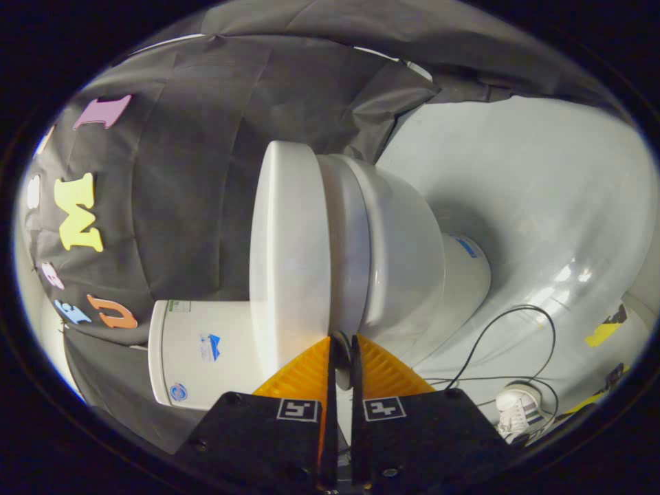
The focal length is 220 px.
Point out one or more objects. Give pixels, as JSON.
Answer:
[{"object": "thin black cable", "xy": [483, 331]}, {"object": "lid", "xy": [290, 255]}, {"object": "floor", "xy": [559, 206]}, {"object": "white shoe", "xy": [518, 406]}, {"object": "bowl", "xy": [405, 255]}]

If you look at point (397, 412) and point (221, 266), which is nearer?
point (397, 412)

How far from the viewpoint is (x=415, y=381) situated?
0.082 metres

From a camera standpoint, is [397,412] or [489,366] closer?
[397,412]

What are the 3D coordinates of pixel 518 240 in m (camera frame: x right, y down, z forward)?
(0.429, -0.020, 0.368)

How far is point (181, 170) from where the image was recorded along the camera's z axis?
2.262 ft

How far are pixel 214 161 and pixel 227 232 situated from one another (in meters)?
0.378

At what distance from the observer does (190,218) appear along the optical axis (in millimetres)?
821

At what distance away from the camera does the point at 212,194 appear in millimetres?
820

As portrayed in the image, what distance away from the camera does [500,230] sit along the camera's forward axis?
0.417 meters

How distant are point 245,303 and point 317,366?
1.804 feet

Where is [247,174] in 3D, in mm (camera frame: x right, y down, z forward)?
(-357, -353, 852)

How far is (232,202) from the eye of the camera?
34.84 inches

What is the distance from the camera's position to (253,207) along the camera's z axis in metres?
0.948

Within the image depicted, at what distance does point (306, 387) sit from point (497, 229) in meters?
0.554

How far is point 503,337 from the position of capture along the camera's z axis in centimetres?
34.2

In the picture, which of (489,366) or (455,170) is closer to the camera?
(489,366)

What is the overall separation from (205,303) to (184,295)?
640mm
